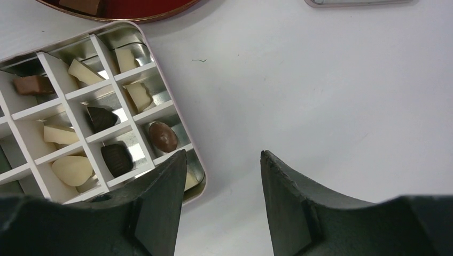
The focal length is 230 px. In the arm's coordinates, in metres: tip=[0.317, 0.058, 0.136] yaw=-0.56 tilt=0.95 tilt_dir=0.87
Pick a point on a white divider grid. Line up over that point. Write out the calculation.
White divider grid: at (22, 111)
Where the gripper would land: (203, 147)
Offset right in the picture: about -0.161 m
Offset up in the picture: about 0.033 m
Picture right, in the arm's axes = (cos(yaw), sin(yaw)) = (cos(-0.56), sin(-0.56)) = (0.847, -0.531)
Picture up, in the arm's axes = (-sin(yaw), cos(yaw)) = (0.531, 0.847)
Move = offset right * picture right + offset up * picture up = -0.161 * (0.847, -0.531) + 0.033 * (0.531, 0.847) = (-0.119, 0.113) m
New position = tip + move = (0.317, 0.058) + (-0.119, 0.113) = (0.198, 0.171) m
Distance to move = sqrt((-0.119)^2 + 0.113^2) = 0.164 m
Lined up before the move (within 0.02 m)? 0.164 >= 0.02, so no
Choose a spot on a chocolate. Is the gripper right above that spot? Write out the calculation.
Chocolate: at (162, 136)
Where the gripper would land: (203, 147)
Offset right in the picture: about -0.045 m
Offset up in the picture: about 0.013 m
Picture right, in the arm's axes = (cos(yaw), sin(yaw)) = (cos(-0.56), sin(-0.56)) = (0.847, -0.531)
Picture up, in the arm's axes = (-sin(yaw), cos(yaw)) = (0.531, 0.847)
Move = offset right * picture right + offset up * picture up = -0.045 * (0.847, -0.531) + 0.013 * (0.531, 0.847) = (-0.031, 0.035) m
New position = tip + move = (0.317, 0.058) + (-0.031, 0.035) = (0.286, 0.093) m
Distance to move = sqrt((-0.031)^2 + 0.035^2) = 0.047 m
Lined up (within 0.02 m)? 0.047 >= 0.02, so no
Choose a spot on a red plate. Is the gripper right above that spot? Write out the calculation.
Red plate: at (139, 10)
Where the gripper would land: (203, 147)
Offset right in the picture: about -0.075 m
Offset up in the picture: about 0.156 m
Picture right, in the arm's axes = (cos(yaw), sin(yaw)) = (cos(-0.56), sin(-0.56)) = (0.847, -0.531)
Picture up, in the arm's axes = (-sin(yaw), cos(yaw)) = (0.531, 0.847)
Move = offset right * picture right + offset up * picture up = -0.075 * (0.847, -0.531) + 0.156 * (0.531, 0.847) = (0.019, 0.172) m
New position = tip + move = (0.317, 0.058) + (0.019, 0.172) = (0.336, 0.230) m
Distance to move = sqrt(0.019^2 + 0.172^2) = 0.173 m
Lined up (within 0.02 m)? 0.173 >= 0.02, so no
